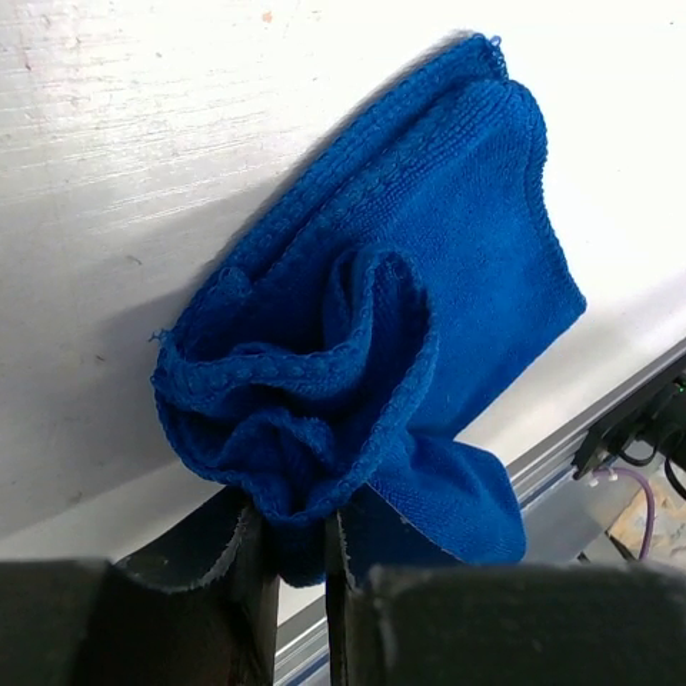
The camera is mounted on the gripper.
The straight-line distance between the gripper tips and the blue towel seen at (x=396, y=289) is 49 mm.
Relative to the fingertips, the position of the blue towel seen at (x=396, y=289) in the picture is higher.
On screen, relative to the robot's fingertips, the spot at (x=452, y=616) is lower.
